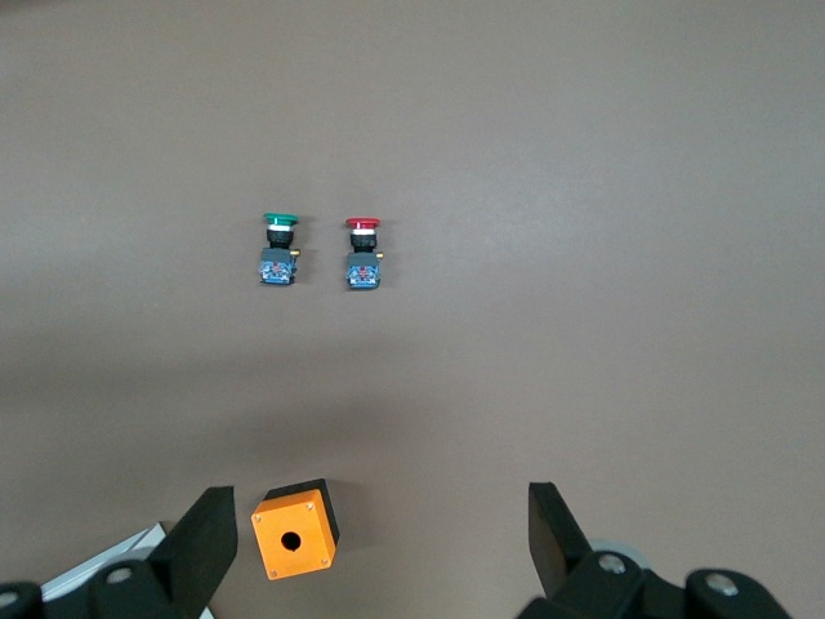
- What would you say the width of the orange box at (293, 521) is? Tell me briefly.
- The width across the orange box at (293, 521) works out to 3.5 inches.
